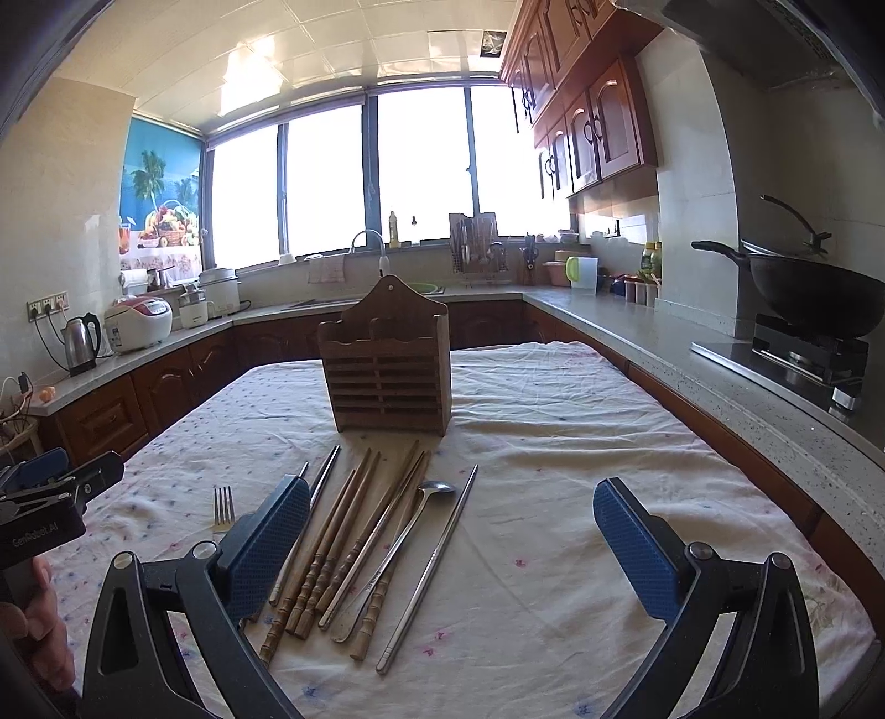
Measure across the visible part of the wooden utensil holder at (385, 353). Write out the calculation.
Physical span ~ 18.8 cm
Opposite edges: (381, 278), (387, 428)
Span in pixels = sqrt((387 - 381)**2 + (428 - 278)**2) = 150 px
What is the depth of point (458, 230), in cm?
166.4
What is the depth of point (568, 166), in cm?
127.1
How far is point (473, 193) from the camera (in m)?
1.94
